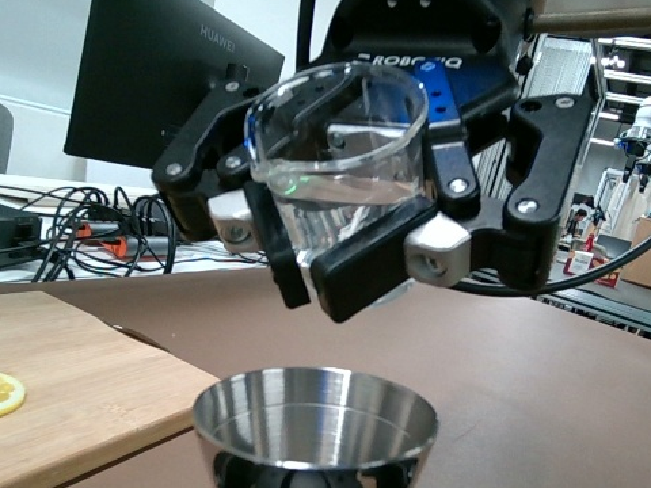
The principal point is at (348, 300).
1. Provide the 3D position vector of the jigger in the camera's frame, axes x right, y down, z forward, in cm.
-0.8, 3.4, 11.6
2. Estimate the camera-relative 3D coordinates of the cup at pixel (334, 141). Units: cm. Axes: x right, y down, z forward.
-0.5, -5.4, 17.7
